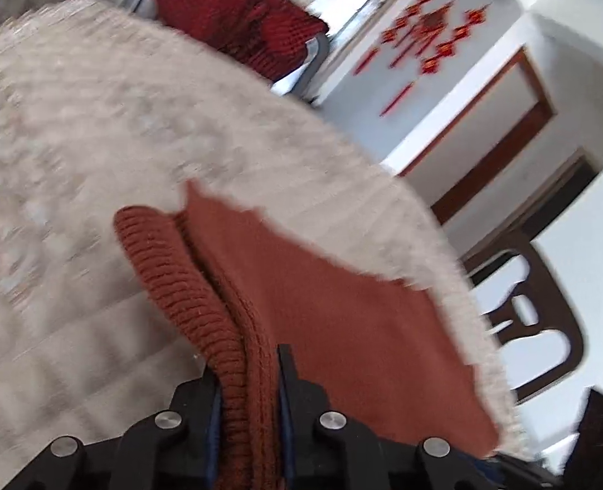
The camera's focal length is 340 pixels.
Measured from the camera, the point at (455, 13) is 221 centimeters away.
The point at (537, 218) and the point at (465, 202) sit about 72 centimeters from each other.
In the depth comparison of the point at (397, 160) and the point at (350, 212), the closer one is the point at (350, 212).
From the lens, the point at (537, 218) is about 245 centimeters away.
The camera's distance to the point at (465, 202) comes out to 292 centimeters.
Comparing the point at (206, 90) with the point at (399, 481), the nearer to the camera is the point at (399, 481).
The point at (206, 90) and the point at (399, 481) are 42 centimeters apart.
